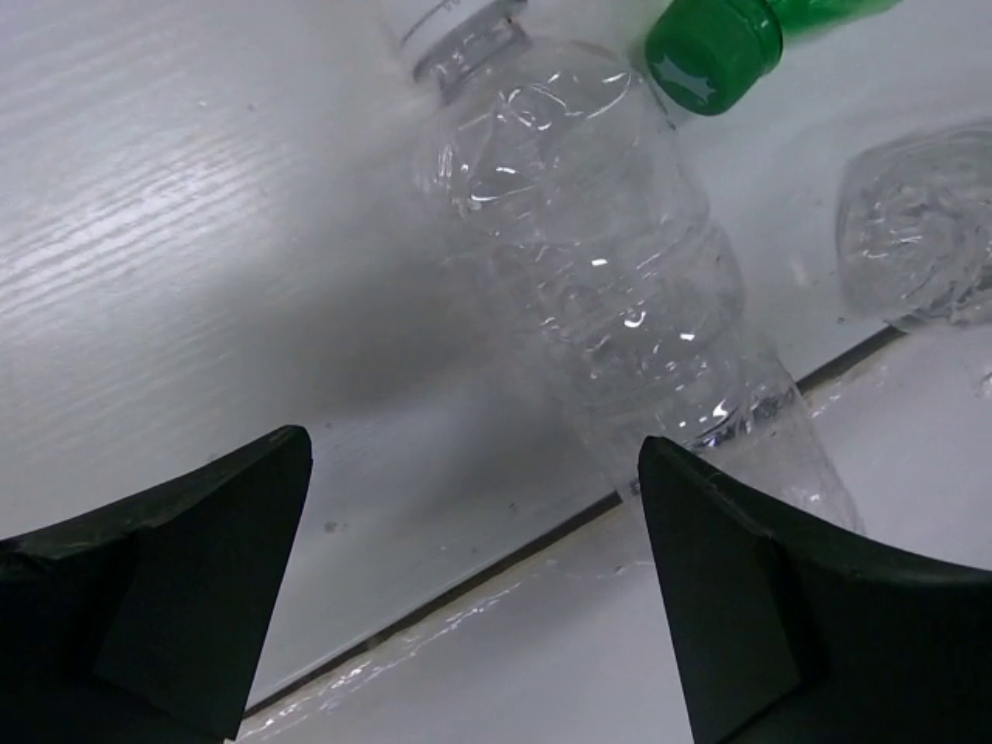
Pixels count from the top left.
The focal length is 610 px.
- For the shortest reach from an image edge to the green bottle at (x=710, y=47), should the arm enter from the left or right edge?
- Right.
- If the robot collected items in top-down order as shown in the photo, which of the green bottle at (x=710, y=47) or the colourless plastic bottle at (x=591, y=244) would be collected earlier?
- The green bottle.
